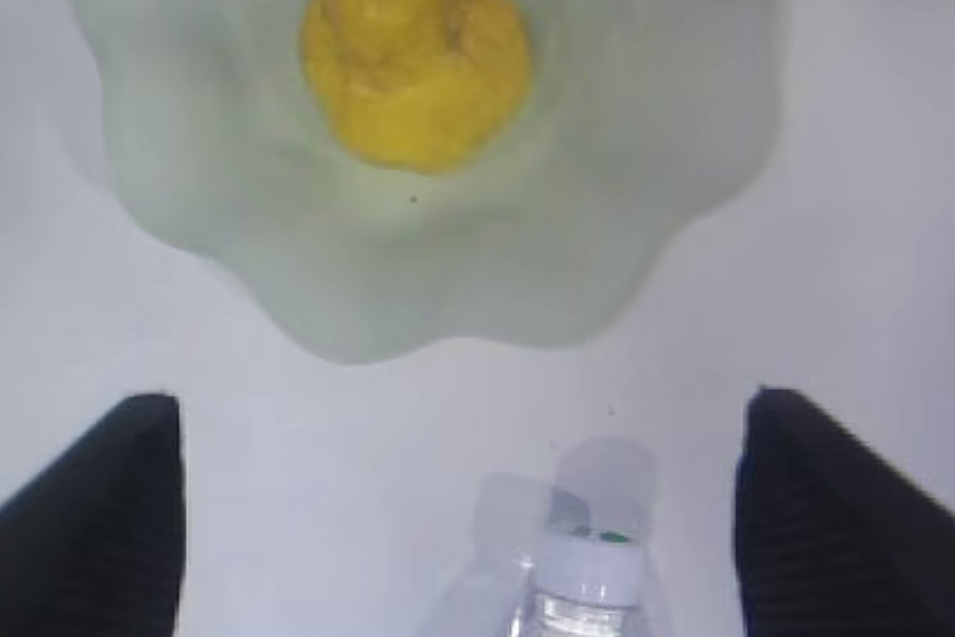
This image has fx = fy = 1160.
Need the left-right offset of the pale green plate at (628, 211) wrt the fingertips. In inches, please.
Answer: right by 2 inches
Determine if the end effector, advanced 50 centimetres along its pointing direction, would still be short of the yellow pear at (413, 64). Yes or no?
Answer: no
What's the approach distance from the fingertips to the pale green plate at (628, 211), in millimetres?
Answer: 226 millimetres
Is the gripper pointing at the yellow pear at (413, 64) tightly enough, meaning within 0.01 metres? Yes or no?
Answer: no
